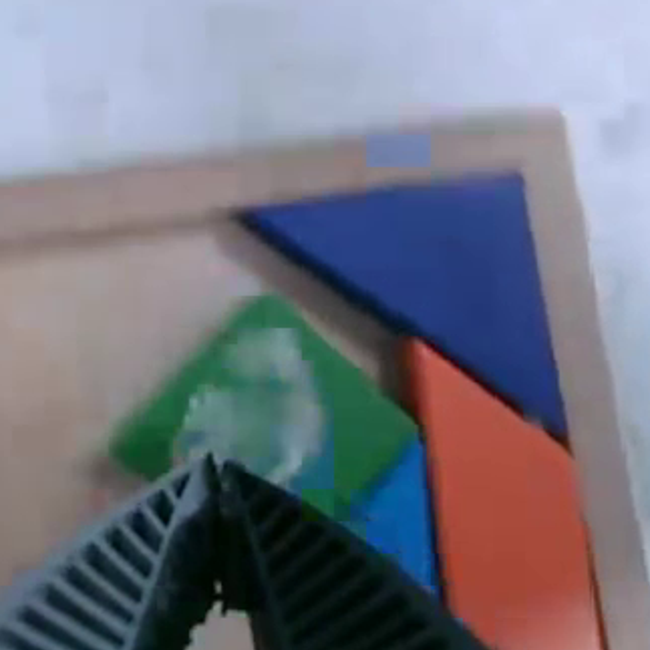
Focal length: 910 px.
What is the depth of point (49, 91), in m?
0.136
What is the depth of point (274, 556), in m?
0.105
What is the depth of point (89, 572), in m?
0.102
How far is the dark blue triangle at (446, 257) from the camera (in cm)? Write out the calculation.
Physical size ≈ 2.9 cm
Endpoints: (398, 331), (502, 173)
Apparent size = √((502 − 398)² + (331 − 173)²) = 189 px
Distance from the camera = focal length × physical size ÷ apparent size = 910 × 2.9 ÷ 189 = 14.0 cm
